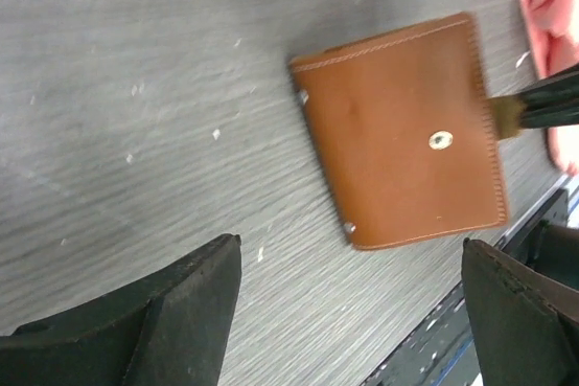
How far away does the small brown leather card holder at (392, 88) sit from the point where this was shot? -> 7.6 in
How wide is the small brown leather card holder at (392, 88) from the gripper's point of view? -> 3.1 in
